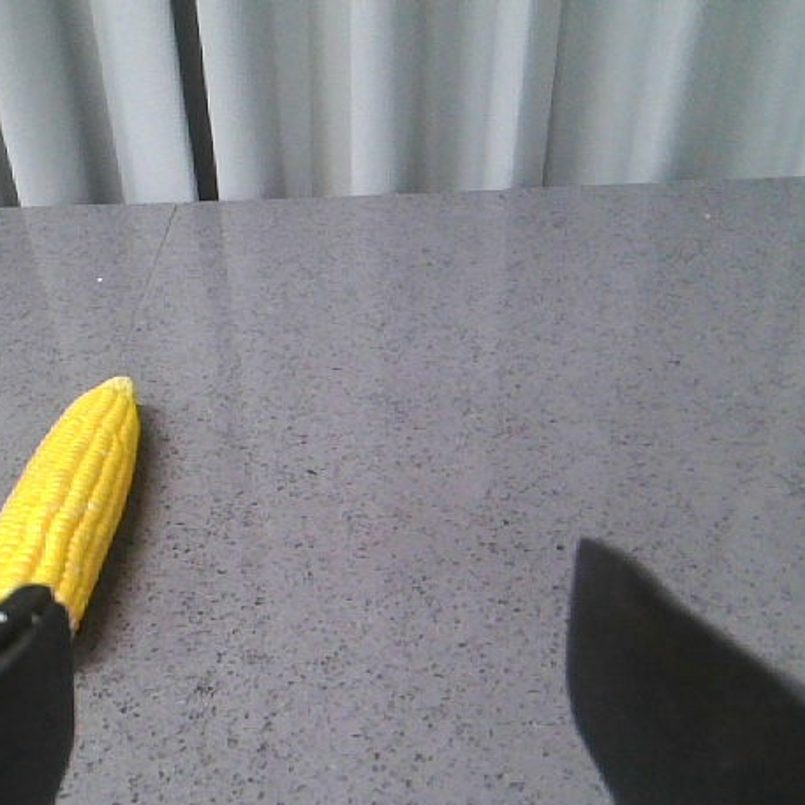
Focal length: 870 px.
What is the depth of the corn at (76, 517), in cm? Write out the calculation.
Actual size ≈ 4.6 cm
Edges: (10, 492), (114, 532)
Size in pixels = sqrt((114 - 10)^2 + (532 - 492)^2) = 111 px
Depth = focal length * actual size / size in pixels = 870 * 4.6 / 111 = 36.1 cm
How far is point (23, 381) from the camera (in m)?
0.521
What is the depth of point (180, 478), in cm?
44.3
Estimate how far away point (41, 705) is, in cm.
10.4
